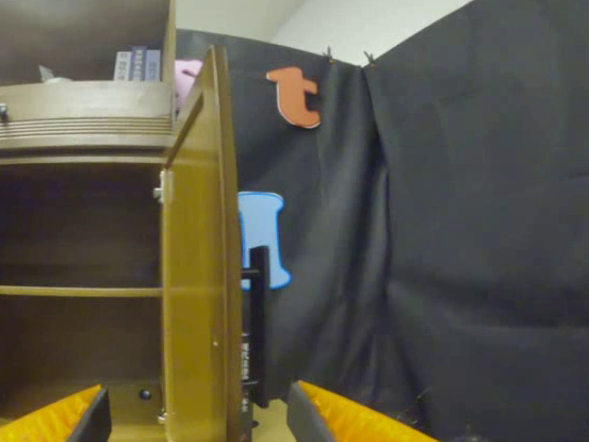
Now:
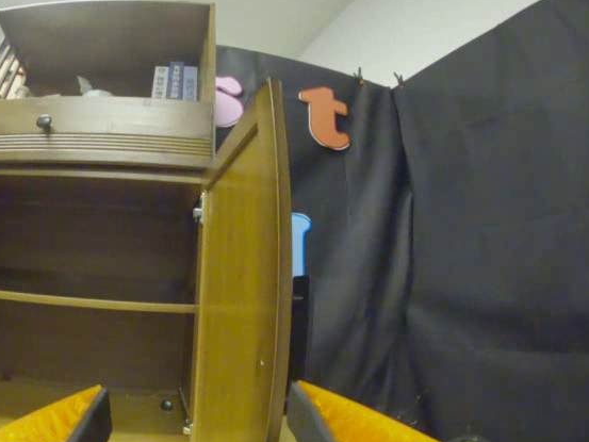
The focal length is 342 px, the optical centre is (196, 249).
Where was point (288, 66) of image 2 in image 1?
[255, 47]
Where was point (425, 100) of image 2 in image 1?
[396, 77]
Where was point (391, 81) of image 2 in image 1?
[361, 60]
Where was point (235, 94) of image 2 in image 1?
[196, 74]
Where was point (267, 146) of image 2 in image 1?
[212, 118]
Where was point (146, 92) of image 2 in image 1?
[108, 77]
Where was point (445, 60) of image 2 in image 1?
[416, 37]
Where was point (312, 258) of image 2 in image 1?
[287, 238]
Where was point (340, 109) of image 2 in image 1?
[309, 88]
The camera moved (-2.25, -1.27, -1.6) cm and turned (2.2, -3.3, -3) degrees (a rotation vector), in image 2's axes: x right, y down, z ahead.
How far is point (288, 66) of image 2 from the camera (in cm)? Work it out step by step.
In image 1: (255, 47)
Lens distortion: too large to triangulate
Depth ≈ 101.9 cm
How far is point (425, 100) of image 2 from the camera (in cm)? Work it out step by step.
In image 1: (396, 77)
Lens distortion: too large to triangulate
Depth ≈ 89.3 cm
